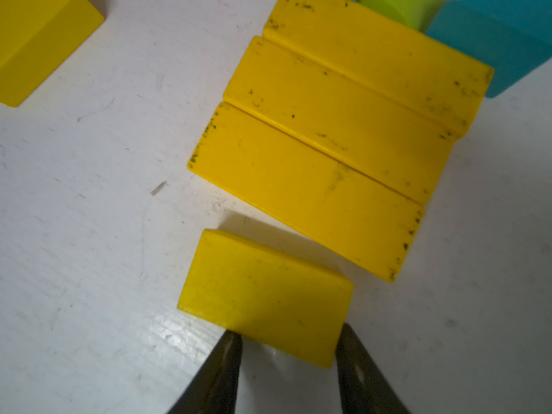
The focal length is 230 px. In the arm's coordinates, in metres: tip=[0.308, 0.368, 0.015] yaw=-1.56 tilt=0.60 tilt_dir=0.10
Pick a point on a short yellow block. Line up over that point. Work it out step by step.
Short yellow block: pixel (267, 297)
Spot straight below the gripper: (289, 337)
Error right in the picture ≈ -0.007 m
Error up in the picture ≈ 0.018 m
Picture right, in the arm's axes = (cos(yaw), sin(yaw)) = (cos(-1.56), sin(-1.56)) = (0.011, -1.000)
Picture up, in the arm's axes = (-sin(yaw), cos(yaw)) = (1.000, 0.011)
Move = error right × picture right + error up × picture up = -0.007 × (0.011, -1.000) + 0.018 × (1.000, 0.011) = (0.018, 0.007) m
New position = tip + move = (0.308, 0.368) + (0.018, 0.007) = (0.326, 0.375) m
Distance to move = √(0.018² + 0.007²) = 0.019 m
Lined up to begin with (within 0.02 m)? 0.019 < 0.02, so yes
